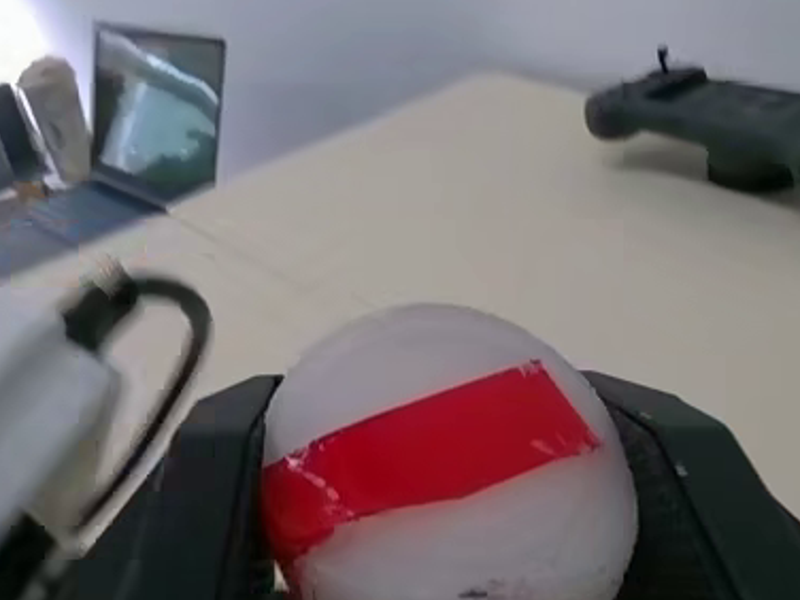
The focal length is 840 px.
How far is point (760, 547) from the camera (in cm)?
6.3
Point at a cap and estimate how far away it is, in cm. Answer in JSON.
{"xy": [447, 469], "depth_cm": 7.2}
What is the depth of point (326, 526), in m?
0.072
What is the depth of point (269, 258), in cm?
61.4
